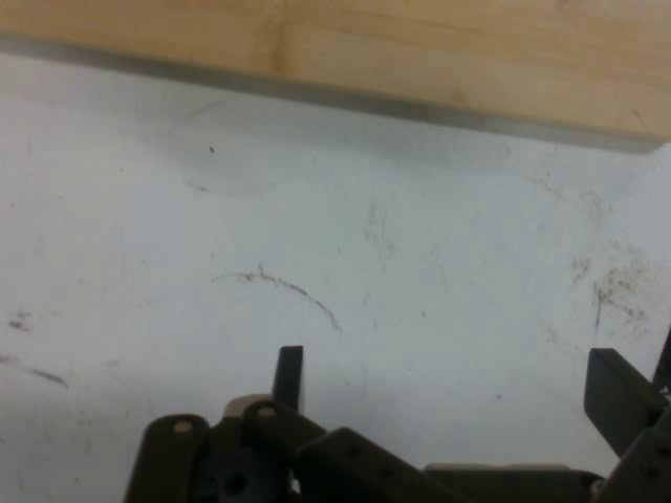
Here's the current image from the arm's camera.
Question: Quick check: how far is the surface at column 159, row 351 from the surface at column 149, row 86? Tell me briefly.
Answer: 11.8 centimetres or so.

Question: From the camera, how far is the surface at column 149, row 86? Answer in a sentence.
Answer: It's about 27.5 centimetres away.

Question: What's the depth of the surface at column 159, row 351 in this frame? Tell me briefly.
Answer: Depth: 29.0 centimetres.

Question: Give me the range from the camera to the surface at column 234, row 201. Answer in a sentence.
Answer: It's 28.3 centimetres away.

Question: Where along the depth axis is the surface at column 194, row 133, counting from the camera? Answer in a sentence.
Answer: Its depth is about 27.9 centimetres.

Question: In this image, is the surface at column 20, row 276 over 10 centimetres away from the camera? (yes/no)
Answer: Yes.

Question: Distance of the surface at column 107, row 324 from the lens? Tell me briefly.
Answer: Around 28.7 centimetres.

